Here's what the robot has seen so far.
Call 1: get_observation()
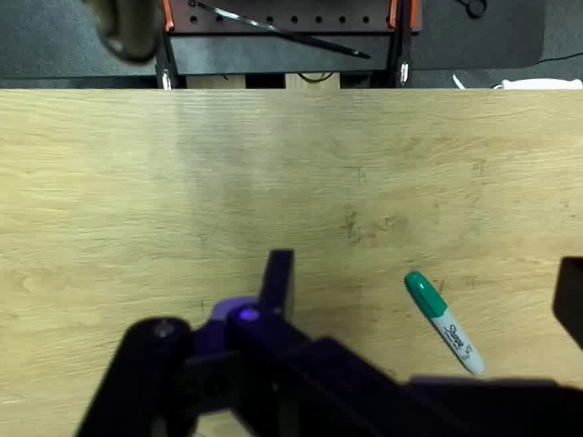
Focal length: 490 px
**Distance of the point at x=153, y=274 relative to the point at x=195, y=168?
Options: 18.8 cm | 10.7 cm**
10.7 cm

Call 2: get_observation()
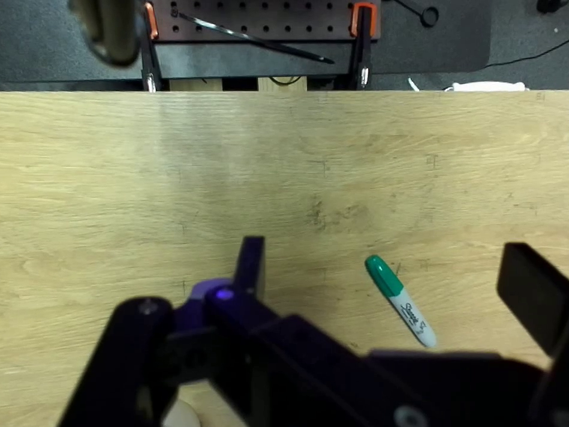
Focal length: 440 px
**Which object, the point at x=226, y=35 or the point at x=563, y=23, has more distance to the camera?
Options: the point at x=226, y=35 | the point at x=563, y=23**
the point at x=563, y=23

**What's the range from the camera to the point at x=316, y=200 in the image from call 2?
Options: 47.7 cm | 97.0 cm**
47.7 cm

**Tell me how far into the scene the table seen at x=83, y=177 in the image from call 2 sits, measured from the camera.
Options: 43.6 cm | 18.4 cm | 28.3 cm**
43.6 cm

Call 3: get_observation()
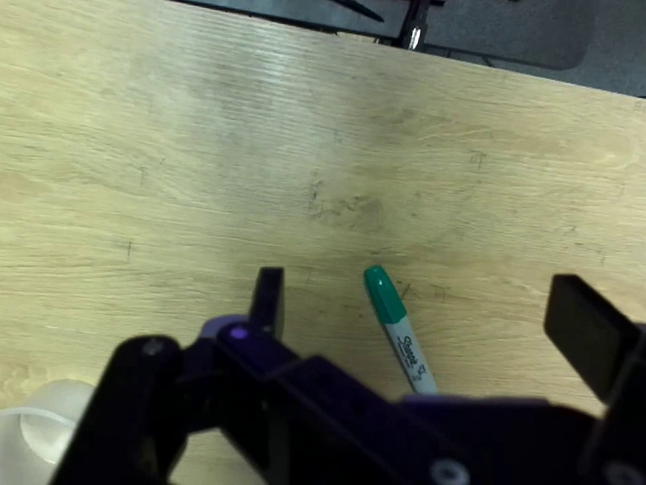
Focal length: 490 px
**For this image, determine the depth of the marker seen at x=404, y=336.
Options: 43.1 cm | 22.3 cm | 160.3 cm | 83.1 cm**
43.1 cm

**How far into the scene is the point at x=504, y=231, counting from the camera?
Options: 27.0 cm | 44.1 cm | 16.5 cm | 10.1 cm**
44.1 cm

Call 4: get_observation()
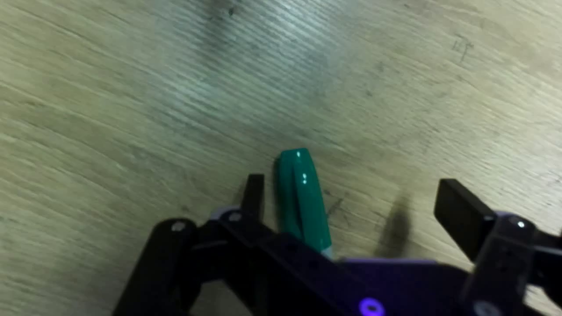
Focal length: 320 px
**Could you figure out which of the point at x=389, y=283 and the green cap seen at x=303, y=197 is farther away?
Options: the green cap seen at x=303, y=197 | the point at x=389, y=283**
the green cap seen at x=303, y=197

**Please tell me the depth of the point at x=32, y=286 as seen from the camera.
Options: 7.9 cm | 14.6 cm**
14.6 cm

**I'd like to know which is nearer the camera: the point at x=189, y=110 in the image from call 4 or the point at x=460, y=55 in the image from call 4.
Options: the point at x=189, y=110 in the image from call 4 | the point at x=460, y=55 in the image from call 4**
the point at x=189, y=110 in the image from call 4

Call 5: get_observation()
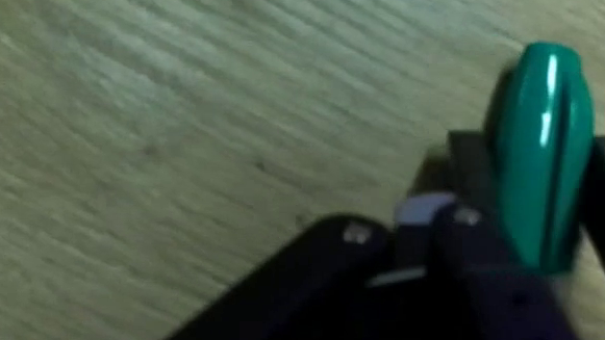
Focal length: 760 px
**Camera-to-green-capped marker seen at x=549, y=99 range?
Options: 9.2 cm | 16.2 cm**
16.2 cm

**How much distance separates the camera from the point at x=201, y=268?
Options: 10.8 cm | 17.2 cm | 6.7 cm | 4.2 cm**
17.2 cm

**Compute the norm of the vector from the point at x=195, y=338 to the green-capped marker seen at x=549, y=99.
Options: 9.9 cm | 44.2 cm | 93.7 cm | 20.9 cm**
9.9 cm

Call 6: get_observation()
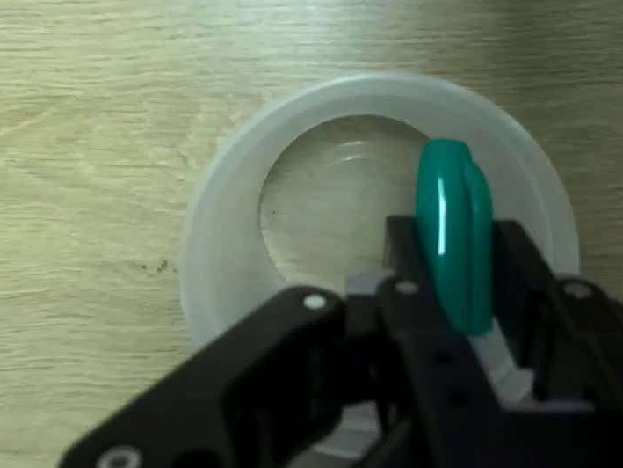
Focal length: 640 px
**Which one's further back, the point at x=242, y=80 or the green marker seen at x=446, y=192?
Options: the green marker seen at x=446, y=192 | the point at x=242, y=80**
the point at x=242, y=80

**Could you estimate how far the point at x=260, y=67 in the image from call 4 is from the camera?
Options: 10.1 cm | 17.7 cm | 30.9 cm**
17.7 cm

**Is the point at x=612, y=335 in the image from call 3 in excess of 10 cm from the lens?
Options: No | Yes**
Yes

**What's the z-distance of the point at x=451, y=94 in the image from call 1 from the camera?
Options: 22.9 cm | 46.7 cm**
46.7 cm

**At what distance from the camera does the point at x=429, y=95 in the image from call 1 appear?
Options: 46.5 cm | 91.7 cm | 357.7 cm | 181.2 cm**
46.5 cm

